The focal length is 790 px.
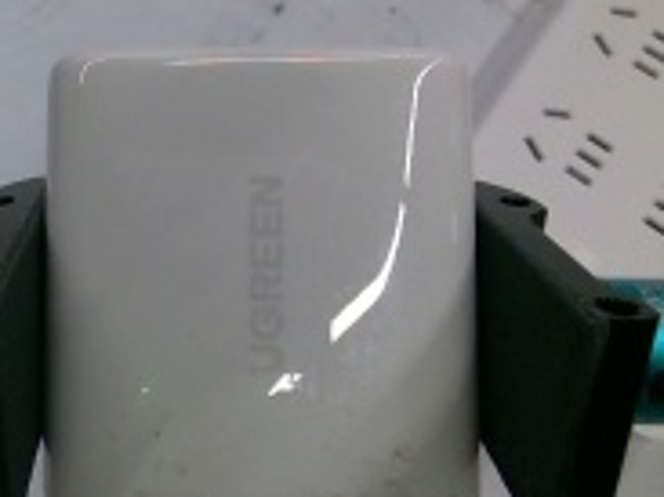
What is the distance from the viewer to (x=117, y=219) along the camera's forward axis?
91 millimetres

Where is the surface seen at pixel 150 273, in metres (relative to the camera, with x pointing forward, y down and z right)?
(0.091, 0.003, -0.021)

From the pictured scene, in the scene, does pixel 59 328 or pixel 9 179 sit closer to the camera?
pixel 59 328

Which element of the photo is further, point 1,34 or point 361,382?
point 1,34

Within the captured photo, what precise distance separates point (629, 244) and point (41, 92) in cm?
18.3

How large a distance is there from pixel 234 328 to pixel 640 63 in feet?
0.66

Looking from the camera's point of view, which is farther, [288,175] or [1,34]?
[1,34]

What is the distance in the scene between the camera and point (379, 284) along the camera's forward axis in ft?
0.31

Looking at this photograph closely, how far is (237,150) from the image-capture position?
0.09 m

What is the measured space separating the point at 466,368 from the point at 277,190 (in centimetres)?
3.1

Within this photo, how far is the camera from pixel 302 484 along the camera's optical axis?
0.305ft

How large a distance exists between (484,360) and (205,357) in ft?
0.11

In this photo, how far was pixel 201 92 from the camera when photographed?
93mm

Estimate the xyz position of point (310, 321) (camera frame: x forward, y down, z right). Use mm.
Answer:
(93, 8, -3)

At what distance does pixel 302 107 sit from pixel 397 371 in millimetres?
33

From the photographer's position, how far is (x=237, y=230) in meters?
0.09

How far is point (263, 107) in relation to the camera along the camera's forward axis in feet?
0.31

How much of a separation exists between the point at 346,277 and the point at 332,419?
0.65 inches

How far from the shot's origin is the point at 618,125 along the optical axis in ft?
0.81

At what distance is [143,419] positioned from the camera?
90 mm

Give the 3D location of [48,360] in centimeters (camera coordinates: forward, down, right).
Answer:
(9.1, 1.4, -3.4)
